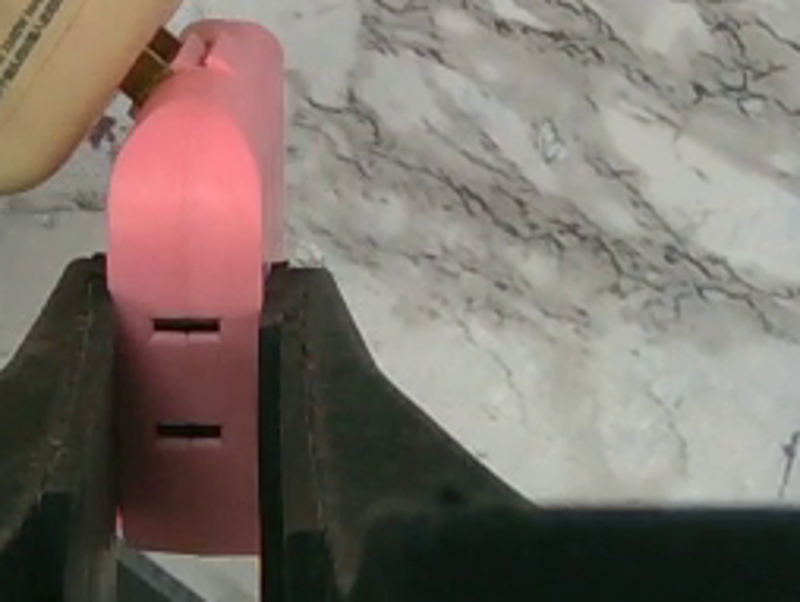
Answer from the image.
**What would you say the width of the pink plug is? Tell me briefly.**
That'd be about 0.6 inches.

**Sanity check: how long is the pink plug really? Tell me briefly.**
I'd guess 2.4 inches.

